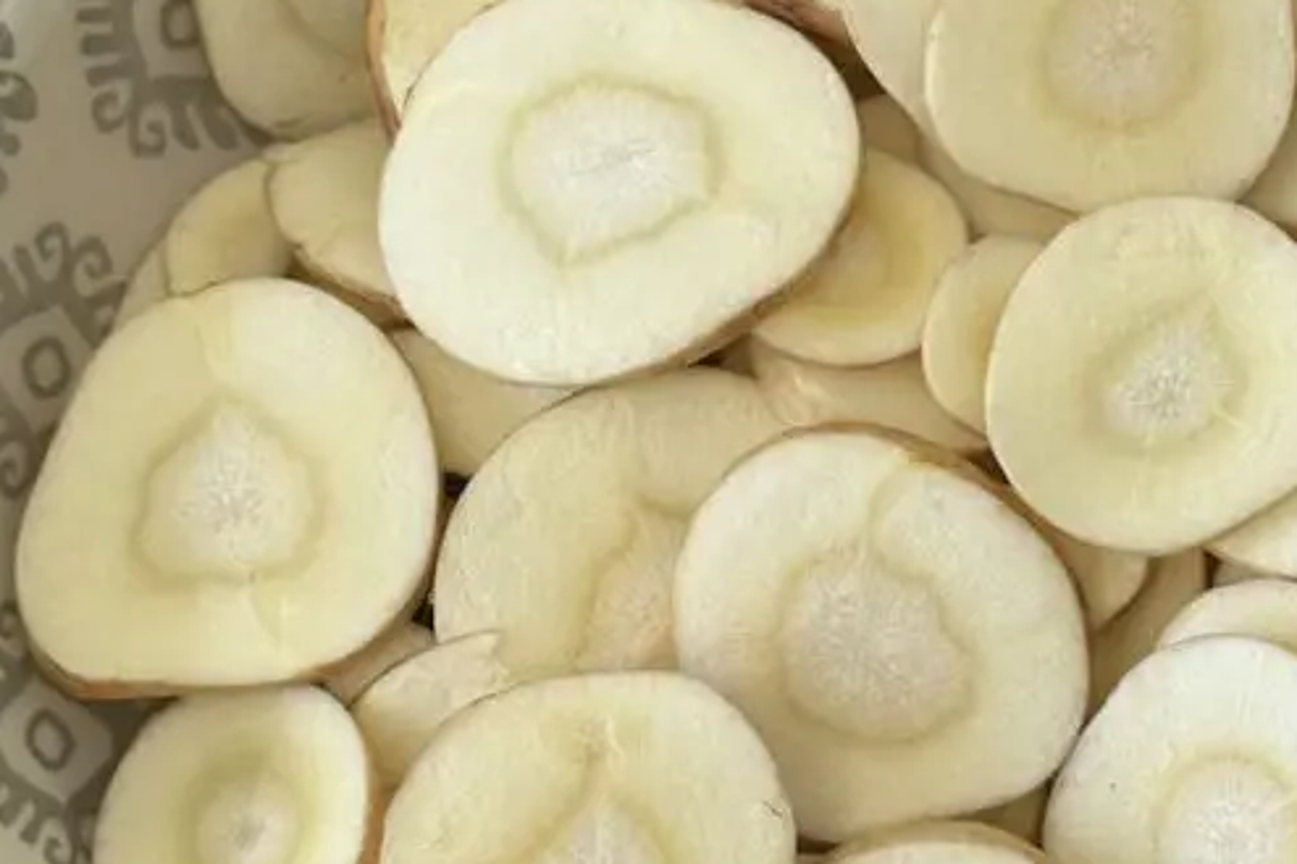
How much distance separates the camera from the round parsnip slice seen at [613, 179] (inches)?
The depth is 16.1 inches.

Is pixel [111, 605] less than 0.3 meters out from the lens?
No

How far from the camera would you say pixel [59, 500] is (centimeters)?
About 40.9 centimeters.

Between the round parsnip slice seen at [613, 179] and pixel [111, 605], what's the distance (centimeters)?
Around 6.9 centimeters, point to point.

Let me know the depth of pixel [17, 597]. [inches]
16.2 inches, roughly.

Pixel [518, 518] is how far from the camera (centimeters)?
Depth: 41.3 centimeters.

